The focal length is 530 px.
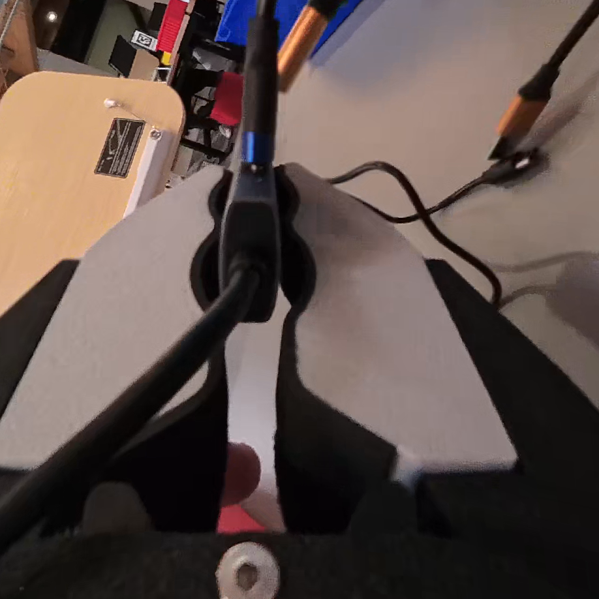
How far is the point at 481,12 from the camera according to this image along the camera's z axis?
0.27 meters

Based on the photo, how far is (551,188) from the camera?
198mm

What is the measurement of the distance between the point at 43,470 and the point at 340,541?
0.03 m

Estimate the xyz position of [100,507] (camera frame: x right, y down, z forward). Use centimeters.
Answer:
(-2.2, 2.2, 6.1)

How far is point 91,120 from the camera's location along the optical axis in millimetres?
550

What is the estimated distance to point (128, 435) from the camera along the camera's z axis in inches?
2.56

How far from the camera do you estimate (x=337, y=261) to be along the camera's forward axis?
95 mm

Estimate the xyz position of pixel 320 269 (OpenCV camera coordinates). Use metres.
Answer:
(0.003, -0.006, 0.093)

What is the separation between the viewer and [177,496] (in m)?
0.08

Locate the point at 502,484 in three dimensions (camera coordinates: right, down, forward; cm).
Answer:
(2.3, 2.0, 6.7)

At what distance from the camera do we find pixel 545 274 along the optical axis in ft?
0.64

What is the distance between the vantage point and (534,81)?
196 mm

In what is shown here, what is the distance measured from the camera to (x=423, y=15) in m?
0.32
